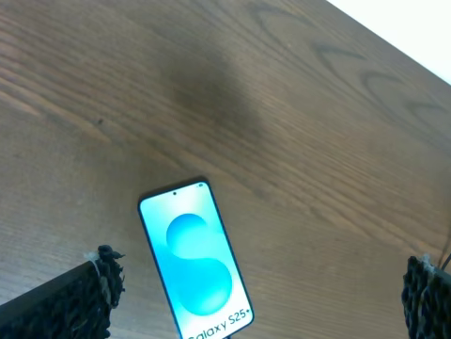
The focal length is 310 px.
Query: From the wrist camera view, how far is the phone seen at 188,239 from the fingertips?
Result: Something like 22.4 centimeters.
